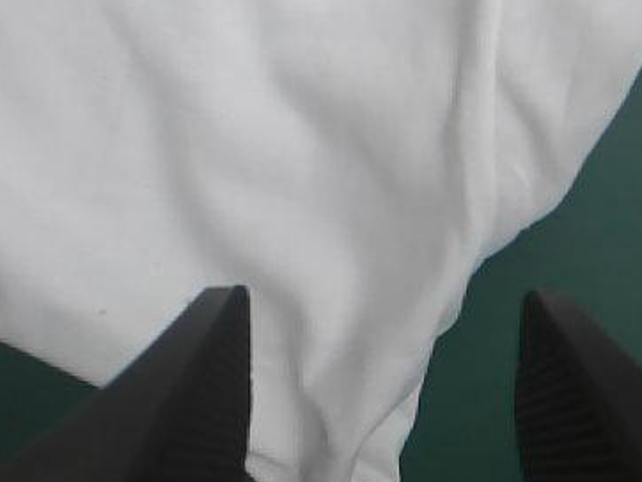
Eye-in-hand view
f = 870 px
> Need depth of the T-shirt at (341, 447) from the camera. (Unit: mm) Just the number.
265
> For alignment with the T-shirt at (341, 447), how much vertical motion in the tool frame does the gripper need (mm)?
down 112
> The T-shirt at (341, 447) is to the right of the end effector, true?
No
